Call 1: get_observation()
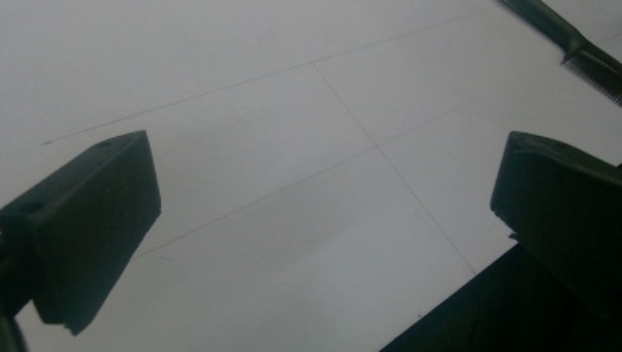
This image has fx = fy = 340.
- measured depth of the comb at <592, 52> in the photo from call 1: 36 centimetres
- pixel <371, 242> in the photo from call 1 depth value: 22 centimetres
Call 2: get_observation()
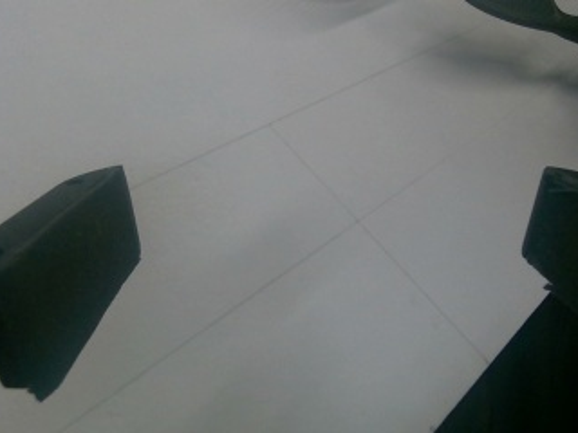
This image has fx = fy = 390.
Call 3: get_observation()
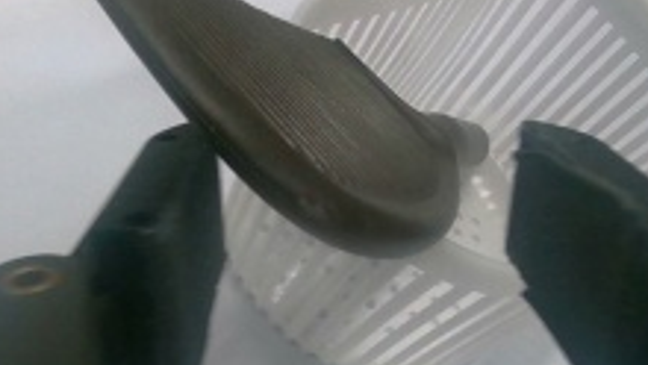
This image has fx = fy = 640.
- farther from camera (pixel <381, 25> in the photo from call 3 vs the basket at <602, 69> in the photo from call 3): The basket at <602, 69> in the photo from call 3
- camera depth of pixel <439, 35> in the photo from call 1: 34 centimetres
